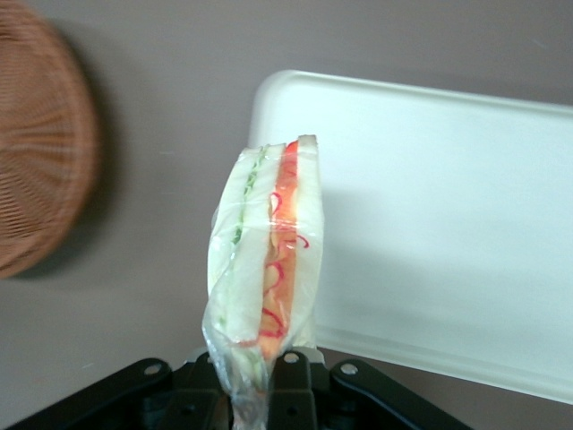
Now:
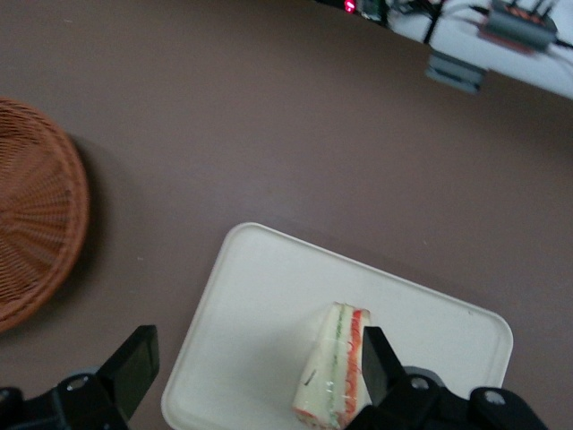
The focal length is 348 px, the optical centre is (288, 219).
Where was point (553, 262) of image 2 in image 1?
out of view
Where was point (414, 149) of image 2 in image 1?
out of view
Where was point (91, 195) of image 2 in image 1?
[92, 89]
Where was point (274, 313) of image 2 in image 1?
[340, 183]
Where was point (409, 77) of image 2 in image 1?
out of view
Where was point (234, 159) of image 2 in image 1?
out of view
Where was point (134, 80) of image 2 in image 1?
out of view
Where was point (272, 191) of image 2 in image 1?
[307, 23]
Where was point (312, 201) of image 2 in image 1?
[365, 22]
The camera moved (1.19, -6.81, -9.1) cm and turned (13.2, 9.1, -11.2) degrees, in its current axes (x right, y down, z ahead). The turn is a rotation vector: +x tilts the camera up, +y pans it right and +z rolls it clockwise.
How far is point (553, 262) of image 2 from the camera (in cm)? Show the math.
In image 1: out of view, so can't triangulate
Estimated depth ≈ 44.2 cm
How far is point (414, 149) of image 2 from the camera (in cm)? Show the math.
In image 1: out of view, so can't triangulate
Estimated depth ≈ 46.3 cm
